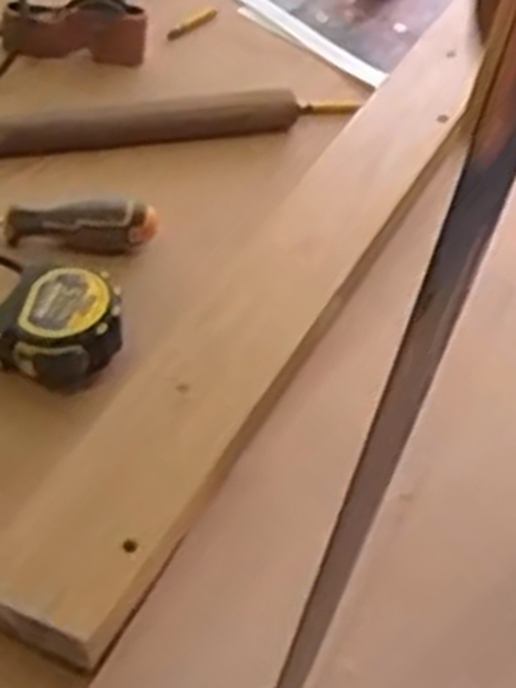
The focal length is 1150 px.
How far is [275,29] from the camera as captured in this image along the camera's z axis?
991 millimetres

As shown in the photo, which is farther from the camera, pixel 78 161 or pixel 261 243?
pixel 78 161

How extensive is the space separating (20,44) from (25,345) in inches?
13.62

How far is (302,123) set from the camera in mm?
851

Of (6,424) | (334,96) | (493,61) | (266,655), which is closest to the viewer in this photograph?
(493,61)

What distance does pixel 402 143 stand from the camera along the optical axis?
80.4 centimetres

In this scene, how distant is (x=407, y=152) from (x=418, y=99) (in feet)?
0.239

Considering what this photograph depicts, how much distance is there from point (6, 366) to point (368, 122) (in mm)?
334

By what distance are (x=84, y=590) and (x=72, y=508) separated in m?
0.051

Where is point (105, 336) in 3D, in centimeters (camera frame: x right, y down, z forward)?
(-8.5, -0.5, 64.4)

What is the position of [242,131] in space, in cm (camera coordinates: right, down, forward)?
(-1.2, -15.7, 84.0)

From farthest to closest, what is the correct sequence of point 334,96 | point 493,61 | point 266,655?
point 334,96 > point 266,655 > point 493,61

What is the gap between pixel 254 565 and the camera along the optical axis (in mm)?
558

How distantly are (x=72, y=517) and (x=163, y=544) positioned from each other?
1.89 inches

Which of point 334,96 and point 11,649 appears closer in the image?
point 11,649

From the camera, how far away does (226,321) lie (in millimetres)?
667

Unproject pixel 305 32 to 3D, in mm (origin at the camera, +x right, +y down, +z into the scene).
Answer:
(42, -270, 979)

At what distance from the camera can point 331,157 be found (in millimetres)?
798

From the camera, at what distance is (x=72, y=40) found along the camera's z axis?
34.97 inches

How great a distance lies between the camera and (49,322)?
2.089 ft

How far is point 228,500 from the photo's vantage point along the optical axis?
23.55 inches

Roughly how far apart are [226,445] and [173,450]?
2.7cm

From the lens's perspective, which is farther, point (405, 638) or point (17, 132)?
point (17, 132)
